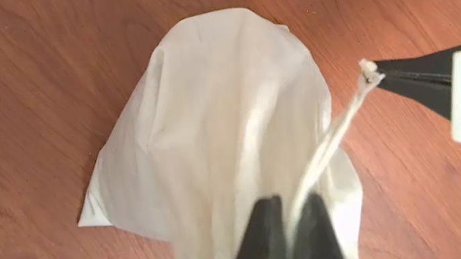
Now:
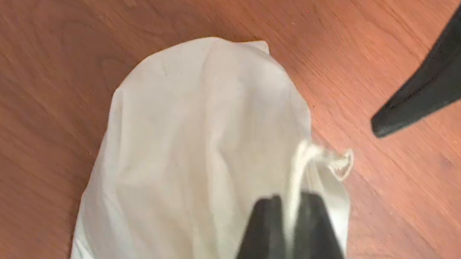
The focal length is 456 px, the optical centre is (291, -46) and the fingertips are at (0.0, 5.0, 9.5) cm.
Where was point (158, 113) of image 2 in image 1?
[192, 78]
